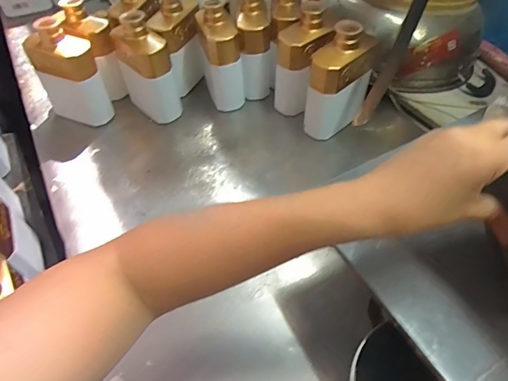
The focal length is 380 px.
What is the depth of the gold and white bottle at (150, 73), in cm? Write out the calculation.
Opposite edges: (130, 10), (163, 124)
Physical size ≈ 19.7 cm
Size in pixels = √((163 − 130)² + (124 − 10)²) = 119 px
Distance = focal length × physical size / size in pixels = 380 × 19.7 / 119 = 62.9 cm
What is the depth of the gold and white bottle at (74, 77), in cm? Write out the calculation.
Opposite edges: (42, 17), (97, 126)
Physical size ≈ 19.0 cm
Size in pixels = √((97 − 42)² + (126 − 17)²) = 122 px
Distance = focal length × physical size / size in pixels = 380 × 19.0 / 122 = 59.2 cm
